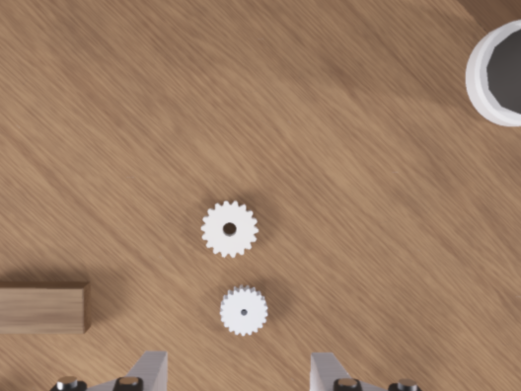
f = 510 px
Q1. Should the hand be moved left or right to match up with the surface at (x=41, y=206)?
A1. left

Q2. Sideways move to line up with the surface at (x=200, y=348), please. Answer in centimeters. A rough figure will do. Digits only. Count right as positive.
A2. -4

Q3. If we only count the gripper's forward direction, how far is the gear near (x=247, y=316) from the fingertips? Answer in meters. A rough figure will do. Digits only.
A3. 0.29

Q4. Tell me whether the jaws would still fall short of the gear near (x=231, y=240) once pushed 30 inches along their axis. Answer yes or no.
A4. No

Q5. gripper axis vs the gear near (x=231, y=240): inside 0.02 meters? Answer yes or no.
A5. Yes

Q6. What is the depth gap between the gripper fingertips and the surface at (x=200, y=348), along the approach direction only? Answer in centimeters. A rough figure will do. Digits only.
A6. 31

